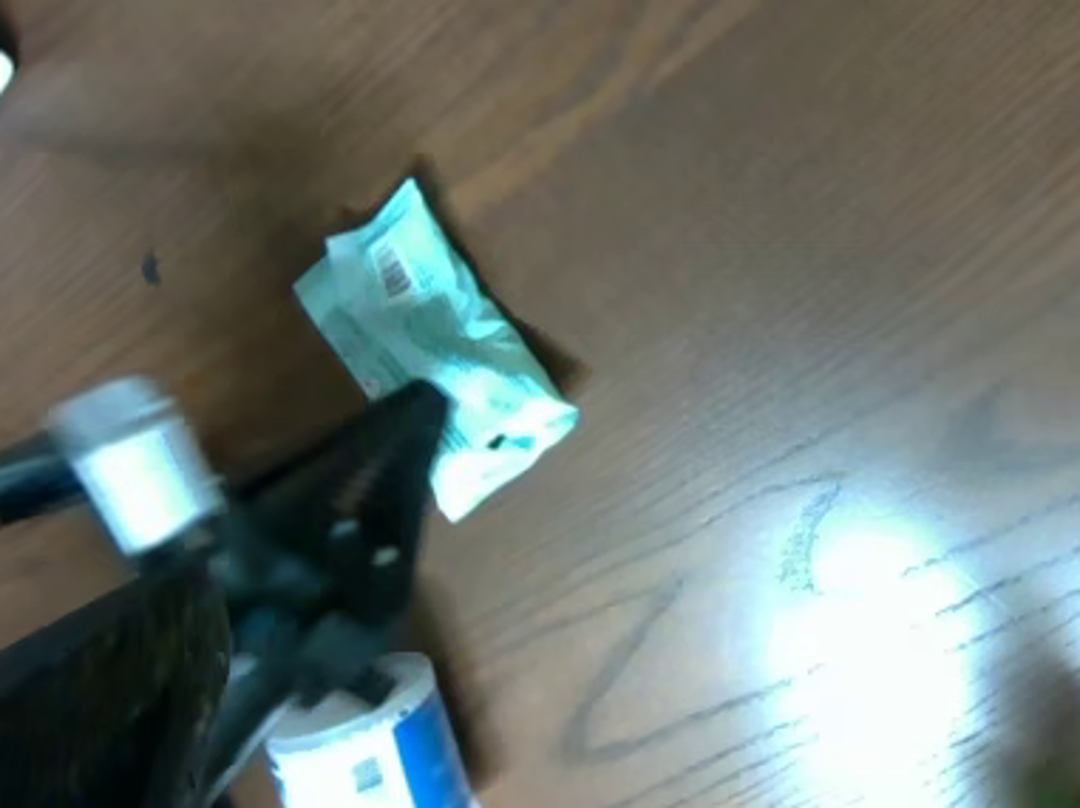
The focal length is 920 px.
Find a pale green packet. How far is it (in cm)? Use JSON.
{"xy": [409, 318], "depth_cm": 39.9}
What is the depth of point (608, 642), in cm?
42.1
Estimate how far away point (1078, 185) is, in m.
0.351
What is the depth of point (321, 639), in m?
0.292
